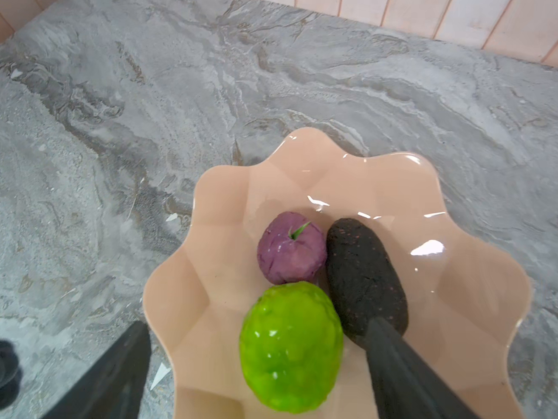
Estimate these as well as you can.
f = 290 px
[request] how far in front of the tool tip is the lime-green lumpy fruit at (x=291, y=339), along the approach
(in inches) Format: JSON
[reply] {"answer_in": 1.8}
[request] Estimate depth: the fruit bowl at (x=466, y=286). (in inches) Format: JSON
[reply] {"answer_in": 8.0}
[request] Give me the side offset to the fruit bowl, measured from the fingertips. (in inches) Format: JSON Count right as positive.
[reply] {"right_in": 6.0}
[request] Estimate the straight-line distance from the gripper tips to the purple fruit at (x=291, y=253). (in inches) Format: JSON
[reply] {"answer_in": 4.9}
